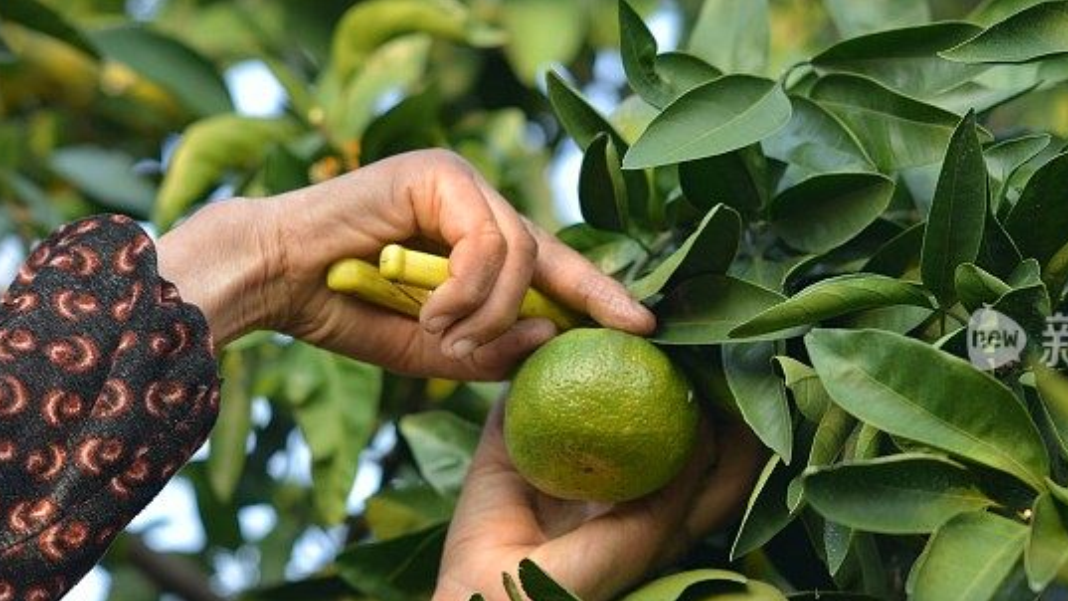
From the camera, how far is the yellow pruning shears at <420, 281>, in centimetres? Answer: 99.6
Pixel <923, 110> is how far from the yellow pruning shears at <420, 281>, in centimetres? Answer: 17.5
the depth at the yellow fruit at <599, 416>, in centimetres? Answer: 96.1
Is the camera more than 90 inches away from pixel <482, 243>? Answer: No
